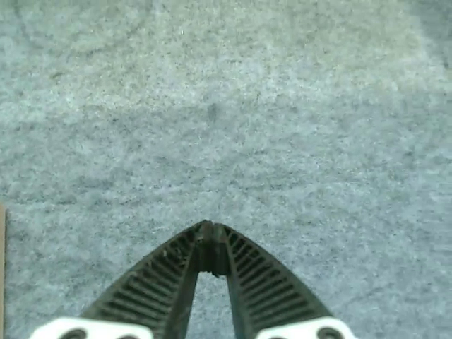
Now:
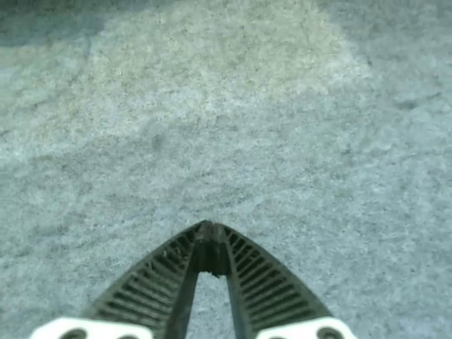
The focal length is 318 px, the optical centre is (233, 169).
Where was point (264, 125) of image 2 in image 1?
[326, 112]
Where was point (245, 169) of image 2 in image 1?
[301, 154]
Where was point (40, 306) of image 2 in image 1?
[79, 257]
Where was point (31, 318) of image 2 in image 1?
[68, 267]
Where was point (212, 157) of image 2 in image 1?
[268, 136]
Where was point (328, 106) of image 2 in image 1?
[396, 103]
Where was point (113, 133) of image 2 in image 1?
[169, 94]
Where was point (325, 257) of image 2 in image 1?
[373, 257]
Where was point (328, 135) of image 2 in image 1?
[392, 134]
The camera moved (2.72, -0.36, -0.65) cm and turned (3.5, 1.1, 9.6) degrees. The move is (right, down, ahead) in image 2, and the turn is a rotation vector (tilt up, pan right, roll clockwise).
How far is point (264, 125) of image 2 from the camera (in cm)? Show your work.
Match in image 1: (326, 112)
Lens distortion: small
Corrected for the turn = (326, 112) rotated by (-3.5, -1.1, -9.6) degrees = (310, 118)
Parallax in x = 310 - 264 = 46 px
Pixels from centre = 310 - 233 = 77 px
Depth = (focal length * move right - pixels from centre * move ahead) / parallax = (318 * 2.72 - 77 * (-0.65)) / 46 = (864.96 - (-50.05)) / 46 = 915.01 / 46 = 19.9 cm
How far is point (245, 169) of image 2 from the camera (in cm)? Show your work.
Match in image 1: (301, 154)
Lens distortion: small
Corrected for the turn = (301, 154) rotated by (-3.5, -1.1, -9.6) degrees = (293, 163)
Parallax in x = 293 - 245 = 48 px
Pixels from centre = 293 - 233 = 60 px
Depth = (focal length * move right - pixels from centre * move ahead) / parallax = (318 * 2.72 - 60 * (-0.65)) / 48 = (864.96 - (-39)) / 48 = 903.96 / 48 = 18.8 cm
